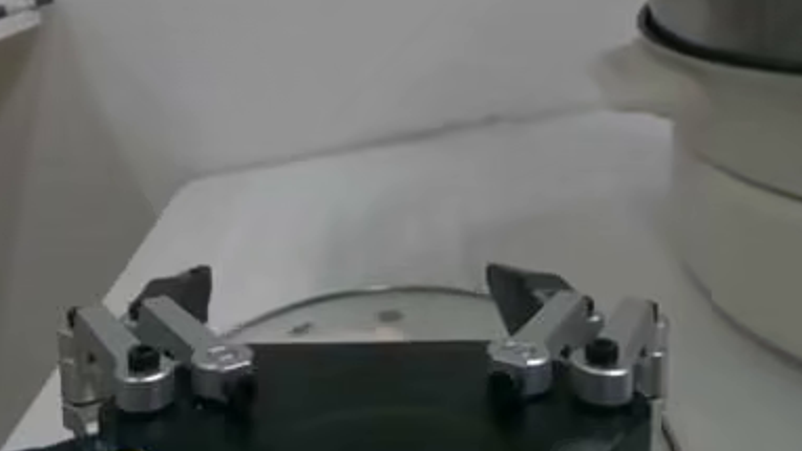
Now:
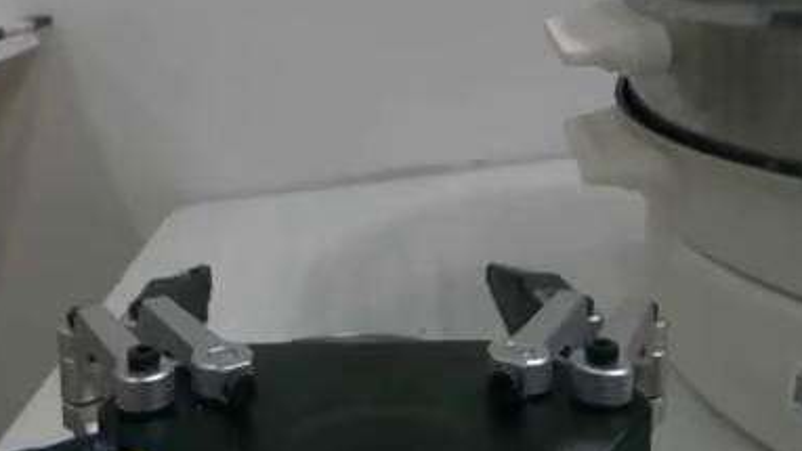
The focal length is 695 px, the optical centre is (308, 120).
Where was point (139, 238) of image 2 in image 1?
[150, 211]
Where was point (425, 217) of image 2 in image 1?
[439, 176]
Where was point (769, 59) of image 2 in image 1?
out of view
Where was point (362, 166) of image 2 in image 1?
[372, 132]
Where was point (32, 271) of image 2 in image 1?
[43, 255]
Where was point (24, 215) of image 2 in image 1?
[32, 198]
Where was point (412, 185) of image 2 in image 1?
[424, 148]
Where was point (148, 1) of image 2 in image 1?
out of view
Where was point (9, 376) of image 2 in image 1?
[25, 362]
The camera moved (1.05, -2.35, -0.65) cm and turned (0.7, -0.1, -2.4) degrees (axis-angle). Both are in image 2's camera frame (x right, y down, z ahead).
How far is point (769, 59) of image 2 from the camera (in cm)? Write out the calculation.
Match in image 1: out of view, so can't triangulate
Estimated depth ~ 24.8 cm
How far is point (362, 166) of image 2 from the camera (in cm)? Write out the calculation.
Match in image 1: (372, 132)
Lens distortion: small
Corrected for the turn = (372, 132) rotated by (-0.7, 0.1, 2.4) degrees = (373, 143)
Shift in y = 143 - 166 = -23 px
Pixels from centre = 143 - 120 = 23 px
Depth = (focal length * move down - pixels from centre * move ahead) / shift = (695 * (-2.35) - 23 * (-0.65)) / (-23) = (-1633.25 - (-14.95)) / (-23) = -1618.3 / (-23) = 70.4 cm
